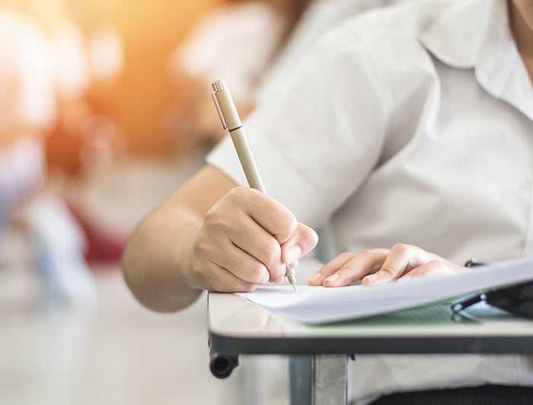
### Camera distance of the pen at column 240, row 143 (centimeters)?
~82.6 centimeters

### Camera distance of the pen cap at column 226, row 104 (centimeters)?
~81.0 centimeters

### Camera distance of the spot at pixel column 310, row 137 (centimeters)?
~99.8 centimeters

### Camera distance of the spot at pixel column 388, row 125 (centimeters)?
~100.2 centimeters

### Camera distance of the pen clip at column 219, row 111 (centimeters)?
~81.4 centimeters

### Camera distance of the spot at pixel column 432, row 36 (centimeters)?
~101.2 centimeters

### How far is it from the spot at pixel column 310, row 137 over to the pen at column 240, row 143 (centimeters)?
~17.9 centimeters

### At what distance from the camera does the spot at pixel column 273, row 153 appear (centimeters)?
~99.6 centimeters

